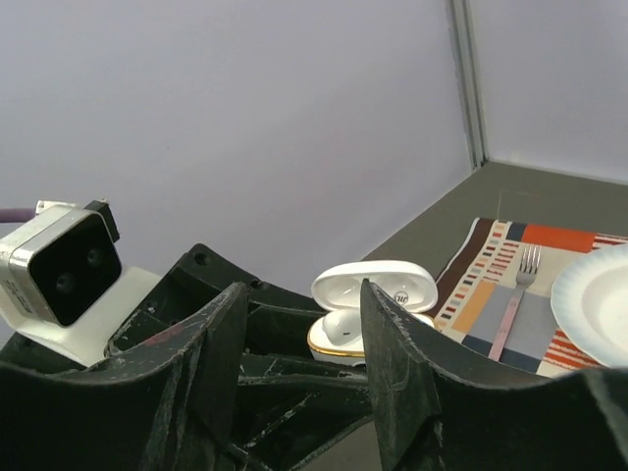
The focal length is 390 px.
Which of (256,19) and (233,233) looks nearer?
(256,19)

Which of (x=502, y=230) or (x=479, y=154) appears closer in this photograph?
(x=502, y=230)

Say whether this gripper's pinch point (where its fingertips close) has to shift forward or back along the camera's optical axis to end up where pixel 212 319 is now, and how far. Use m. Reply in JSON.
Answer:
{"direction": "back", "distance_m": 0.047}

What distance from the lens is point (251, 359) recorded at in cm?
16.2

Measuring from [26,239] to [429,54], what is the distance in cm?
74.2

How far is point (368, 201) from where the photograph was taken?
750 millimetres

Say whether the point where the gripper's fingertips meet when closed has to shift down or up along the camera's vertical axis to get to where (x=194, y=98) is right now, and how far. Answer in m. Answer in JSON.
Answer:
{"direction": "up", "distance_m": 0.212}

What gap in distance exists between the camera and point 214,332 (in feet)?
0.315

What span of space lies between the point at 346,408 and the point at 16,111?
490 mm

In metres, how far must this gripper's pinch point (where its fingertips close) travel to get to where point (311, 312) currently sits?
0.034

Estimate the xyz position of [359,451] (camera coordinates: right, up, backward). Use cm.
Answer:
(5.3, -24.5, -43.8)

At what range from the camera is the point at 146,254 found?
558 millimetres

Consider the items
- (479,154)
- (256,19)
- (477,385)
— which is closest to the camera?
(477,385)

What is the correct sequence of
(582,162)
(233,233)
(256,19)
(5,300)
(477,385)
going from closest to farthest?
(477,385)
(5,300)
(256,19)
(233,233)
(582,162)

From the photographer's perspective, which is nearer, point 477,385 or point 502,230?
point 477,385

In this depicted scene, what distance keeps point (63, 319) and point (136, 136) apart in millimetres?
398

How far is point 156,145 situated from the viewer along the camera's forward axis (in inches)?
20.39

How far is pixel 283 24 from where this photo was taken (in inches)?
21.94

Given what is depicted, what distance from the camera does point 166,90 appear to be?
0.503 metres

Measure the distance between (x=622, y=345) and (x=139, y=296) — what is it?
0.484 meters

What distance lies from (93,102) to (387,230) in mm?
558

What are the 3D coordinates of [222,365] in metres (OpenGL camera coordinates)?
(-0.025, -0.035, -0.104)

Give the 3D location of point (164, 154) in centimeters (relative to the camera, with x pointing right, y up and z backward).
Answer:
(-20.5, 11.6, -52.7)

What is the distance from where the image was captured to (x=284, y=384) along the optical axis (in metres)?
0.153

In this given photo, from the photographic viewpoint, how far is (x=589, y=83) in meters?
0.617

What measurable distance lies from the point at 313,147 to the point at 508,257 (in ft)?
1.170

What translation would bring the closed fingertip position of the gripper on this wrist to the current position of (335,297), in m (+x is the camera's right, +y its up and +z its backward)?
(0.013, -0.006, -0.022)
